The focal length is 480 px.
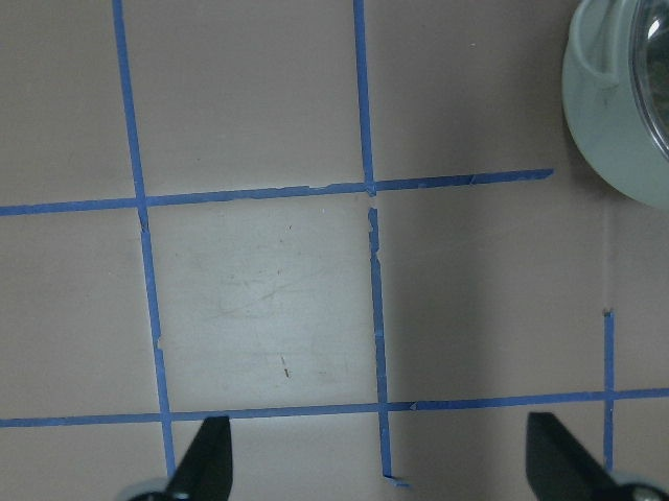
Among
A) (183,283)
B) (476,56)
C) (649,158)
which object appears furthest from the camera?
(183,283)

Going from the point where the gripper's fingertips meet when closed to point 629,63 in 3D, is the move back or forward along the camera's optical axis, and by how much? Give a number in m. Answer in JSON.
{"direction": "forward", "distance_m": 0.179}

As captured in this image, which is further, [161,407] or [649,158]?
[161,407]

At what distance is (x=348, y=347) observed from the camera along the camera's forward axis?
1.706ft

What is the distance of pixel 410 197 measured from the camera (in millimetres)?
495

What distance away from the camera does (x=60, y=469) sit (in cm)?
55.3

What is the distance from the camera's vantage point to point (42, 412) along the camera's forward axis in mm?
544

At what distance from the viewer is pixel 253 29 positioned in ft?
1.566

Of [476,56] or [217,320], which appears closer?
[476,56]

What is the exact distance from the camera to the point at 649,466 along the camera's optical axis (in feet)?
1.720

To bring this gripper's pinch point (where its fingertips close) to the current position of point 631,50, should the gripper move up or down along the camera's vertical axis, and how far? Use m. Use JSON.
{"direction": "up", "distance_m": 0.199}

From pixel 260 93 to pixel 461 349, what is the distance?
33.8cm

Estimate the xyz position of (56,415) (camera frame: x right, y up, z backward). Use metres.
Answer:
(-0.319, -0.188, -0.544)

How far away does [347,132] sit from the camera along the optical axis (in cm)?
48.8

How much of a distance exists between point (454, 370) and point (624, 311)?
0.610 ft

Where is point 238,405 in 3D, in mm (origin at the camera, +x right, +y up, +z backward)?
(-111, -173, -534)

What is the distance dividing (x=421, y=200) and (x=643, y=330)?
269 mm

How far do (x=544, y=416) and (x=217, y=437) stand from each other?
9.2 cm

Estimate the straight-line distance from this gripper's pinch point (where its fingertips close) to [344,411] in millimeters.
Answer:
388

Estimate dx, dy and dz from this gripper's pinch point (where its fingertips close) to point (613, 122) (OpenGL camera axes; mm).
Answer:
(204, 159, -220)

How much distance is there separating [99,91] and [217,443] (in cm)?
46.8

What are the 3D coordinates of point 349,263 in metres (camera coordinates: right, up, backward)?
(0.011, -0.015, -0.507)

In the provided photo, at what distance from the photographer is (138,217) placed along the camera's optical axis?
50.8 cm

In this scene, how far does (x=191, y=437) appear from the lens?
1.776ft

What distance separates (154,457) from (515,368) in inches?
16.29

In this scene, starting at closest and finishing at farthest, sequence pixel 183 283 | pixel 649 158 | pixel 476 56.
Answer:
pixel 649 158
pixel 476 56
pixel 183 283

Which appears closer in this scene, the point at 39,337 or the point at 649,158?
the point at 649,158
